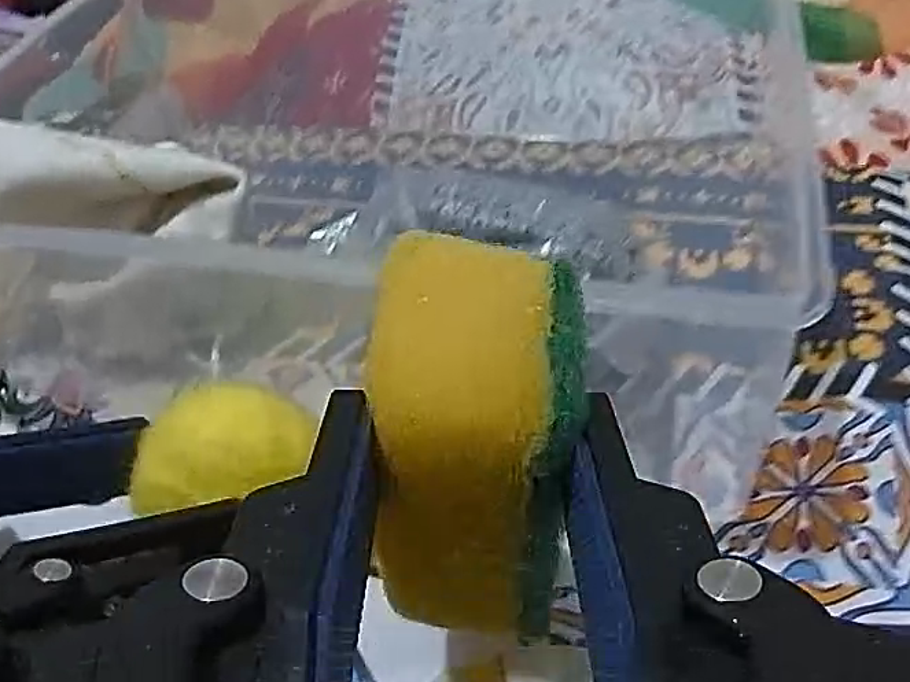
If both were the same real size, which would look smaller in the photo: the sponge @ [472, 368] or the yellow ball @ [221, 442]? The yellow ball
Sorting items by how far they are from the camera, farthest first, does the yellow ball @ [221, 442] come after the sponge @ [472, 368]? No
